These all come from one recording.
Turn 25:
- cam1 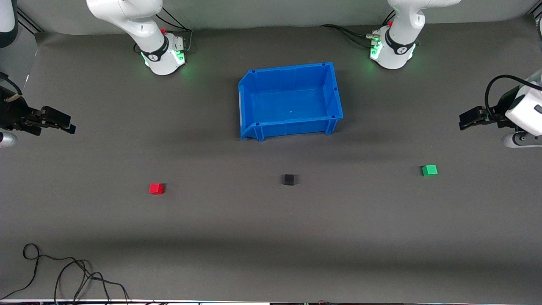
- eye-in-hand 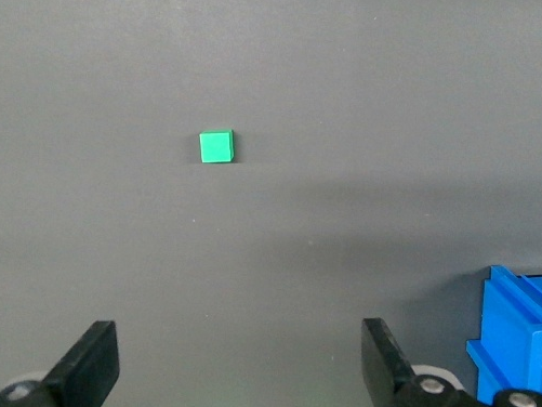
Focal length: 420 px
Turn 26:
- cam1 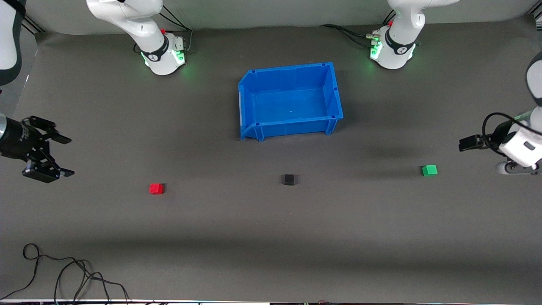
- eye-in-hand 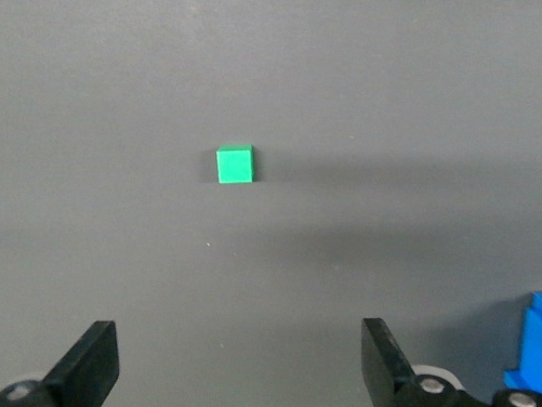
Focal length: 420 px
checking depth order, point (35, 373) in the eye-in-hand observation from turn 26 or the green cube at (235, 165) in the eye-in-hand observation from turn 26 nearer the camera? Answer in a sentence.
Checking point (35, 373) in the eye-in-hand observation from turn 26 against the green cube at (235, 165) in the eye-in-hand observation from turn 26, the one with less depth is the green cube at (235, 165) in the eye-in-hand observation from turn 26.
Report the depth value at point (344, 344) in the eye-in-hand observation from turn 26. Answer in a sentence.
From where the picture was taken, point (344, 344) in the eye-in-hand observation from turn 26 is about 55 cm away.
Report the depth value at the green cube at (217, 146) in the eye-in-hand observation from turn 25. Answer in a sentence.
The z-distance from the camera to the green cube at (217, 146) in the eye-in-hand observation from turn 25 is 51 cm.
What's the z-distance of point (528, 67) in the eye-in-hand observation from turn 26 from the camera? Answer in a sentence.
Along the camera's viewing axis, point (528, 67) in the eye-in-hand observation from turn 26 is 44 cm out.
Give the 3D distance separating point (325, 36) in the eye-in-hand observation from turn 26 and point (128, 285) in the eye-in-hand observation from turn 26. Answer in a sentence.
The straight-line distance between point (325, 36) in the eye-in-hand observation from turn 26 and point (128, 285) in the eye-in-hand observation from turn 26 is 38 cm.
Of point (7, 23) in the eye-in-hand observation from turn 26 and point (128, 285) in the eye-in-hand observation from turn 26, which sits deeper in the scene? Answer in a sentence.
Comparing how far point (7, 23) in the eye-in-hand observation from turn 26 and point (128, 285) in the eye-in-hand observation from turn 26 are from the camera, the farther is point (128, 285) in the eye-in-hand observation from turn 26.
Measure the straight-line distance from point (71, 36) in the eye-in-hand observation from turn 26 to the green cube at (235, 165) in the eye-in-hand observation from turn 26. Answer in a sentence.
The vector from point (71, 36) in the eye-in-hand observation from turn 26 to the green cube at (235, 165) in the eye-in-hand observation from turn 26 has a length of 22 cm.
